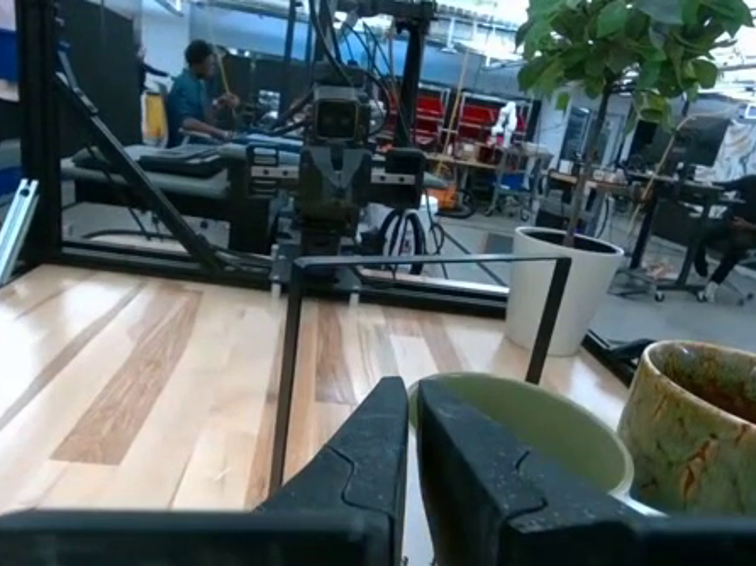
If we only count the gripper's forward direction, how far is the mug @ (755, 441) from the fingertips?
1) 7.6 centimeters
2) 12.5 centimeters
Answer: 1)
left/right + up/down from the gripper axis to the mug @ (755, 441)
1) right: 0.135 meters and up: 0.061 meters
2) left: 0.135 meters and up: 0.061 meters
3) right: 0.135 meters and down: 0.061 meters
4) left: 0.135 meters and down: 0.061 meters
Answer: 3)
